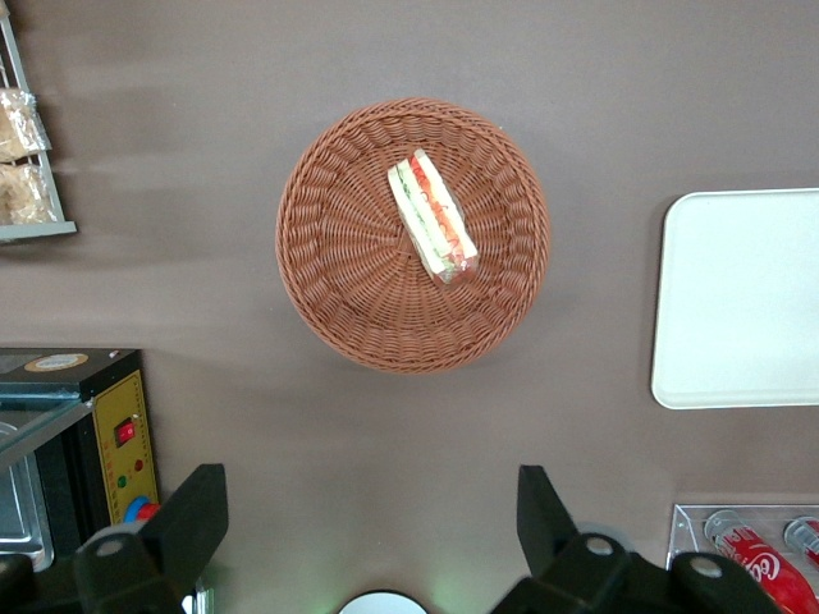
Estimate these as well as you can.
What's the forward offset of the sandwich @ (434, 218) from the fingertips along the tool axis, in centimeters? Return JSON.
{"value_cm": 33.5}

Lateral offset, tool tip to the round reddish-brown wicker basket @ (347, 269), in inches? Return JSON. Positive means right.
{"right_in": -2.5}

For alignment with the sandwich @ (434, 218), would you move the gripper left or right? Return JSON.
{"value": "right"}

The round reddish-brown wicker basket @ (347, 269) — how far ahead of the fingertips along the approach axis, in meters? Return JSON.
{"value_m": 0.432}

